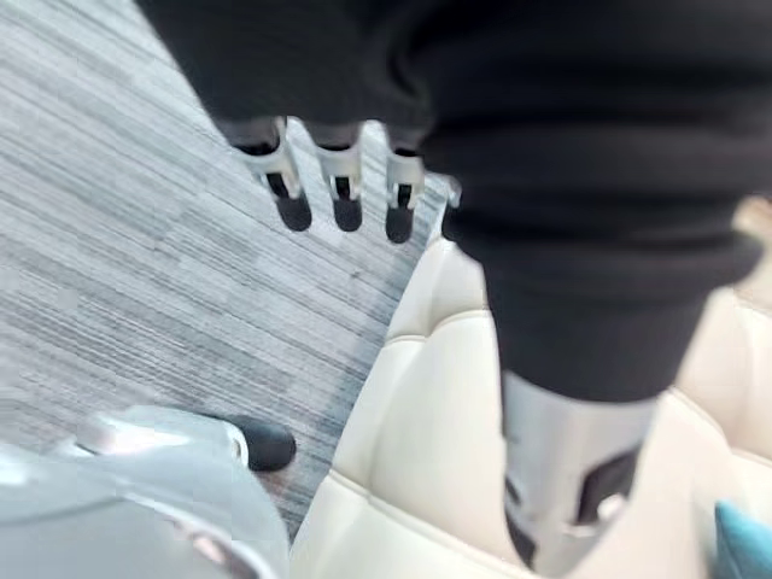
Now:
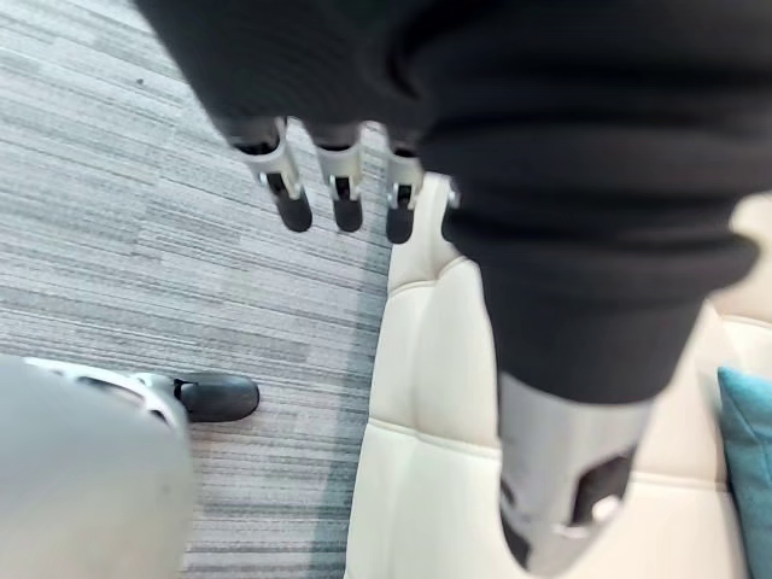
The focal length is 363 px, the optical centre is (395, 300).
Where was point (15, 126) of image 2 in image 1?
[93, 118]
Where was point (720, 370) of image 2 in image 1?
[718, 506]
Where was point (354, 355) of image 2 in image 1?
[336, 399]
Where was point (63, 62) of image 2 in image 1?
[154, 78]
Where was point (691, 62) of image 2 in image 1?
on the gripper
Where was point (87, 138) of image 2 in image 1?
[152, 143]
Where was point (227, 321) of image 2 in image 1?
[220, 332]
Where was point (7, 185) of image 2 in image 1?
[68, 165]
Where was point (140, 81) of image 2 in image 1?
hidden
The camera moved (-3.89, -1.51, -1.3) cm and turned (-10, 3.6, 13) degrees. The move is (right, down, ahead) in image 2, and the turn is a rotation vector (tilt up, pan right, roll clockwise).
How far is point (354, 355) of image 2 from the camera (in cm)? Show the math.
Same point in image 1: (336, 399)
Lens distortion: small
With the camera's turn undone = (336, 399) rotated by (10, -3.6, -13) degrees = (331, 347)
Shift in x = 331 - 354 = -23 px
Pixels from centre = 331 - 395 = -64 px
Depth = (focal length · move right - pixels from centre · move ahead) / shift = (363 · (-3.89) - (-64) · (-1.3)) / (-23) = (-1412.07 - 83.2) / (-23) = -1495.27 / (-23) = 65.0 cm
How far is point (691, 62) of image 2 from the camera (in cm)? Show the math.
Same point in image 1: it moves with the camera, so can't triangulate
Depth by eye ≈ 4.0 cm
